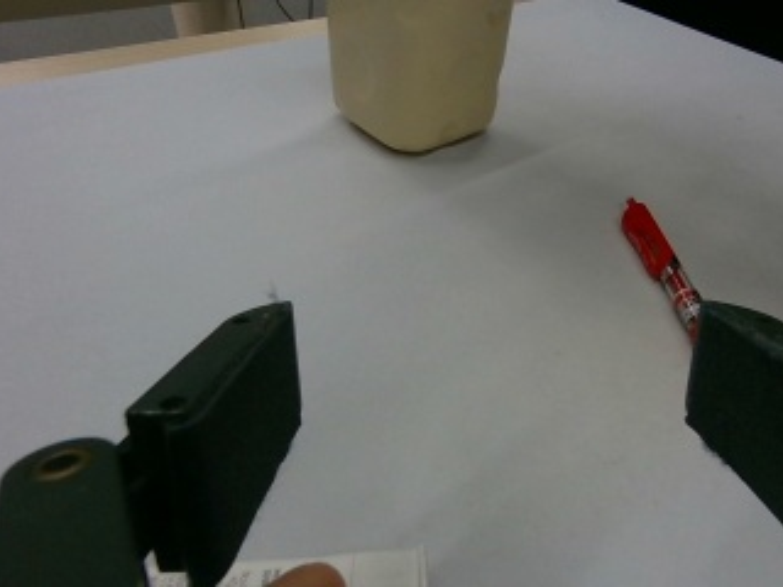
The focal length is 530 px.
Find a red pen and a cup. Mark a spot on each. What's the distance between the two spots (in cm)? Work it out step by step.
Red pen: at (664, 265), depth ≈ 25.2 cm
Cup: at (419, 67), depth ≈ 27.0 cm
Offset in the image plane ≈ 15.6 cm
Depth offset = 27.0 - 25.2 = 1.8 cm
Straight-line distance = √(offset in the image plane² + depth offset²) = √(15.6² + 1.8²) = 15.7 cm
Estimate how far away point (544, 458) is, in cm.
18.1
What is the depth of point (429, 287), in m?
0.237
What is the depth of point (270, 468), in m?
0.085
